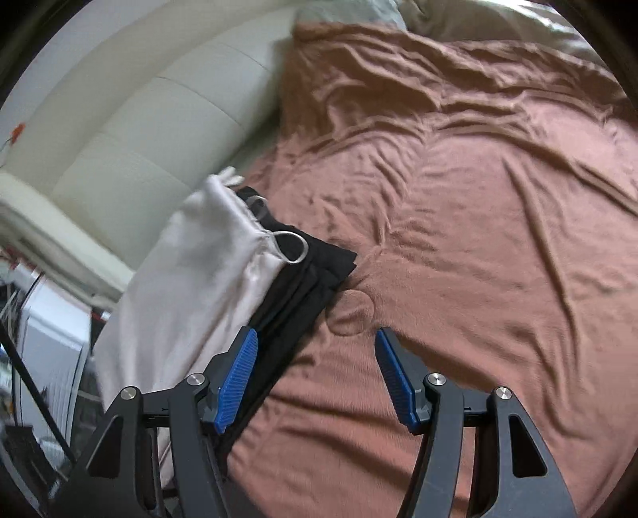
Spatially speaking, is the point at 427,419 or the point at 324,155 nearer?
the point at 427,419

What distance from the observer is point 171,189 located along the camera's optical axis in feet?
1.775

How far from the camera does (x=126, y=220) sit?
47.8cm

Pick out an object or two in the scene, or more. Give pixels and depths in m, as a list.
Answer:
- black garment (303, 287): 0.257 m
- cream padded headboard (131, 131): 0.421 m
- wrinkled rust-brown blanket (479, 279): 0.196 m
- bed (458, 206): 0.247 m

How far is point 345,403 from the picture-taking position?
0.636 ft

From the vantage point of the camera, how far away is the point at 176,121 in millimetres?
484

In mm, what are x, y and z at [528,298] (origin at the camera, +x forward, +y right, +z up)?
(161, 191, -29)

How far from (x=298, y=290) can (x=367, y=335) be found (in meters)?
0.084

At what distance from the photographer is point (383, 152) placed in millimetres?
360

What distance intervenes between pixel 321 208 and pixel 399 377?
296mm

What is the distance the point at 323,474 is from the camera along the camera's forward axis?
0.161m

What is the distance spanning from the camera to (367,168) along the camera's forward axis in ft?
1.163

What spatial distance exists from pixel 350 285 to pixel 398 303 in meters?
0.056

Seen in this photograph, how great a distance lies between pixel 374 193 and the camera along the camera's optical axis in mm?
318

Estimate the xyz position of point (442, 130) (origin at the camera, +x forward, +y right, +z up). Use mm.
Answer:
(322, 205, 219)

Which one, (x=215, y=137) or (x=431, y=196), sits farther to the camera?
(x=215, y=137)

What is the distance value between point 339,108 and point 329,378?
480 millimetres

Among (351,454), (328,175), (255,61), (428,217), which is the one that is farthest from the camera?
(255,61)
